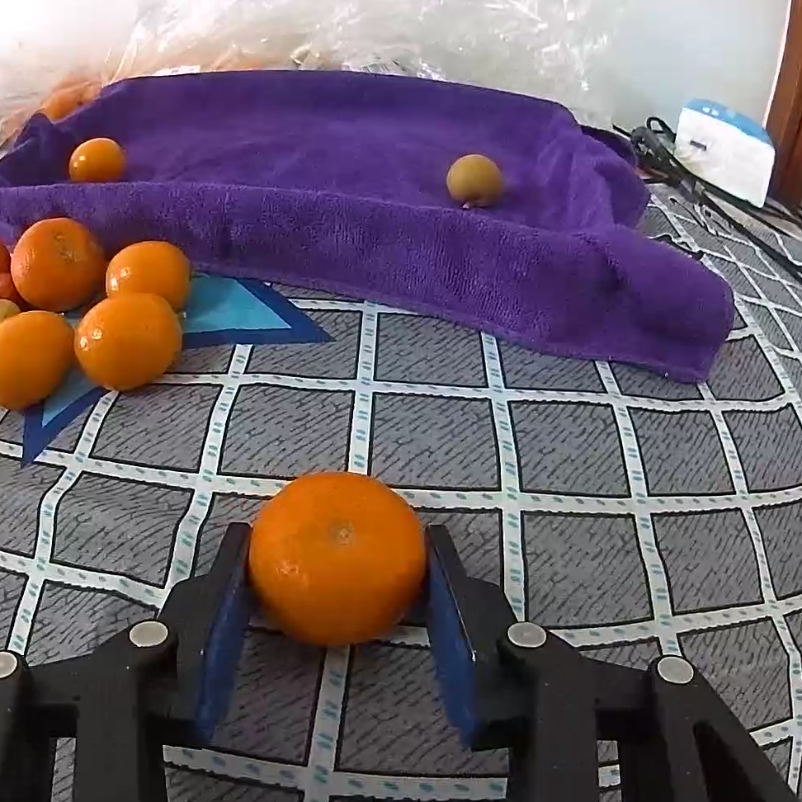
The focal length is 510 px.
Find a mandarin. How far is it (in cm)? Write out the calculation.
Pixel: (337, 556)
Edge pixels: (248, 555), (427, 563)
Apparent span = √((427 − 248)² + (563 − 555)²) = 179 px
Actual span ≈ 3.7 cm
Depth = focal length × actual span ÷ apparent span = 510 × 3.7 ÷ 179 = 10.5 cm
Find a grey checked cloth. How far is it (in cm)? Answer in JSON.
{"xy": [577, 442], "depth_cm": 14.3}
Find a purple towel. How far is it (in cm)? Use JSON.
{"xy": [369, 202], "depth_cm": 16.5}
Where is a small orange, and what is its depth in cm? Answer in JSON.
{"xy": [97, 159], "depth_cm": 23.8}
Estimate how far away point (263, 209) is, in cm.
17.4
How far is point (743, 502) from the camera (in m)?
0.12
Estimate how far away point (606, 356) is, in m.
0.16
